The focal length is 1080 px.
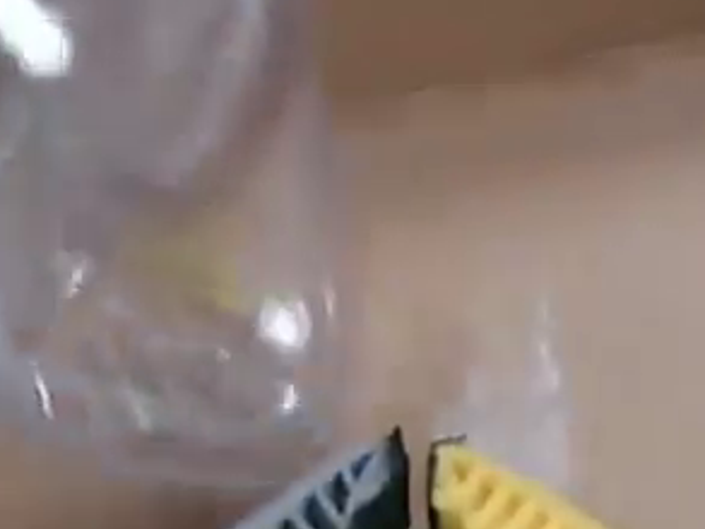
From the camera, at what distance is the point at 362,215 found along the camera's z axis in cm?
16.2

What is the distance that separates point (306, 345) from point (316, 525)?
0.04 metres

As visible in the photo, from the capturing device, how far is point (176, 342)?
15.1cm

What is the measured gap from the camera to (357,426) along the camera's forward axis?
15.1 centimetres

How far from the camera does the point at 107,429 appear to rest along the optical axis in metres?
0.15

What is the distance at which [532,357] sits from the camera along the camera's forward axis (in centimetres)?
15.3

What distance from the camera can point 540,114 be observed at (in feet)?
0.54

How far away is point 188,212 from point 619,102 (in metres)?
0.07

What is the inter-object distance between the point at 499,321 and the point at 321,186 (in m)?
0.03

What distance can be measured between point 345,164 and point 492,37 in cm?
2.9

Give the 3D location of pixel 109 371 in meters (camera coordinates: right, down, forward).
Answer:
(-0.032, 0.014, 0.150)

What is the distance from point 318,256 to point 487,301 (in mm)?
25

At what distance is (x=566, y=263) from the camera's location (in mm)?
157

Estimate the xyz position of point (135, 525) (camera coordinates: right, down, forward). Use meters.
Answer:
(-0.028, 0.034, 0.147)

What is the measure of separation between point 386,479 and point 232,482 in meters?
0.04

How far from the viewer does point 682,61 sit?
166 millimetres

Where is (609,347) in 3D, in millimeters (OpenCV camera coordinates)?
(37, 12, 153)

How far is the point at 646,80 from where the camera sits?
0.543 ft
